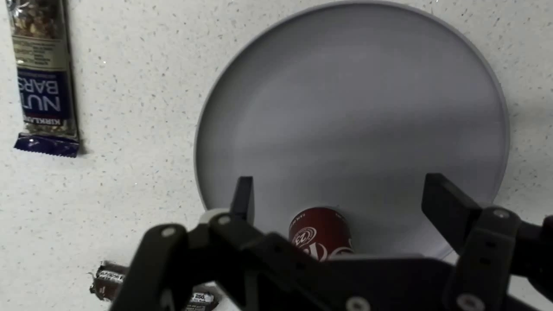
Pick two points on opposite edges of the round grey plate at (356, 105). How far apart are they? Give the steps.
True size ≈ 26.2 cm
Opposite edges: (211, 92), (506, 156)
Apparent size = sqrt((506 - 211)^2 + (156 - 92)^2) = 302 px
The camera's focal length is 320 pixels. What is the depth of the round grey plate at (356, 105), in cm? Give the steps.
Distance = focal length * true size / apparent size = 320 * 26.2 / 302 = 27.8 cm
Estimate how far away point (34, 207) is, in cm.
30.4
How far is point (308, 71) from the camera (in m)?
0.26
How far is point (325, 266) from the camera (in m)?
0.09
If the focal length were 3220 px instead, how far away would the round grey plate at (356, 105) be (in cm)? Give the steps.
Distance = focal length * true size / apparent size = 3220 * 26.2 / 302 = 279.4 cm
